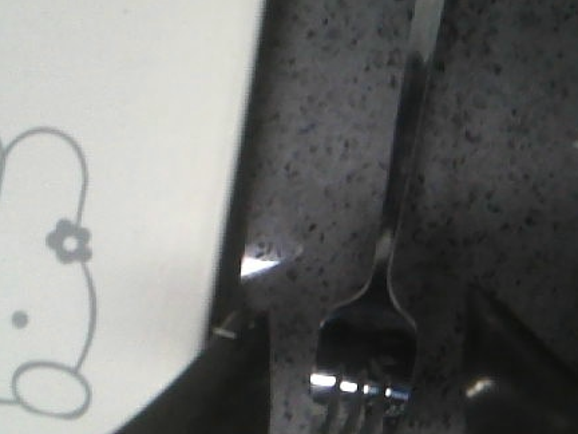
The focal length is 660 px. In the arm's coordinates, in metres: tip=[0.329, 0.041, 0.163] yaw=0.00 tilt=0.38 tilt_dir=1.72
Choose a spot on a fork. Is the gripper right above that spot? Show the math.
Fork: pixel (363, 371)
Spot straight below the gripper: (383, 307)
Offset right in the picture: about -0.006 m
Offset up in the picture: about -0.016 m
Picture right, in the arm's axes = (cos(yaw), sin(yaw)) = (cos(0.00), sin(0.00)) = (1.000, 0.000)
Picture up, in the arm's axes = (-sin(yaw), cos(yaw)) = (0.000, 1.000)
Move = offset right * picture right + offset up * picture up = -0.006 * (1.000, 0.000) + (-0.016) * (0.000, 1.000) = (-0.006, -0.016) m
Target = tip + move = (0.329, 0.041) + (-0.006, -0.016) = (0.323, 0.025) m
Length of the move = sqrt((-0.006)^2 + (-0.016)^2) = 0.017 m
Lined up (within 0.02 m)? 0.017 < 0.02, so yes
